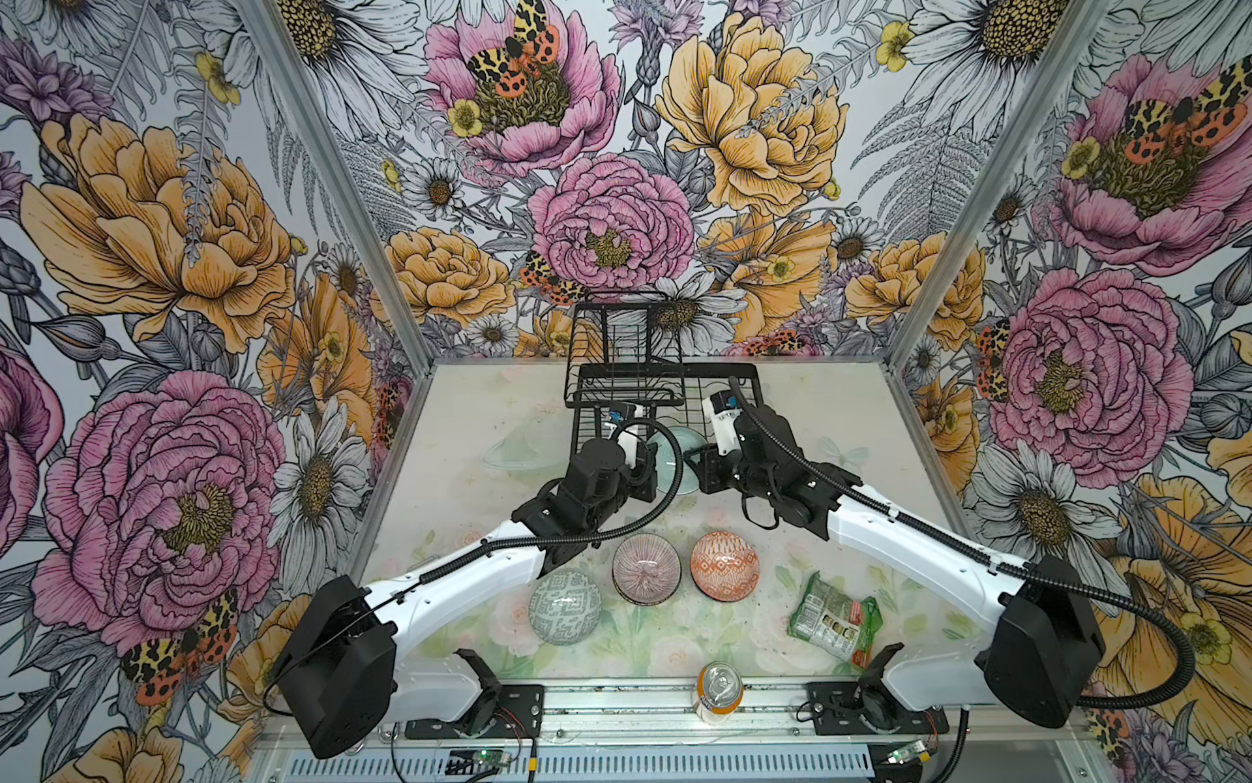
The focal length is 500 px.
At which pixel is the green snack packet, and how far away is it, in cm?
(846, 627), 80.1 cm
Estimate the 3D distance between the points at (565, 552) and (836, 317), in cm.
91.2
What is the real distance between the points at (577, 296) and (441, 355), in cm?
40.5
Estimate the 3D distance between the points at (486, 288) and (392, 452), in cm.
42.9
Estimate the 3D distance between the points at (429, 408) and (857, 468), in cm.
96.2
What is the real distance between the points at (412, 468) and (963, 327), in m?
1.189
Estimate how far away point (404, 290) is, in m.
1.115
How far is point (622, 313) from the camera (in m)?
1.177
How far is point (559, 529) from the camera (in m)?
0.590
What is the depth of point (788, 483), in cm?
62.7
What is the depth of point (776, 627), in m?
0.838
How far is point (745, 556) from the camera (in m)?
0.864
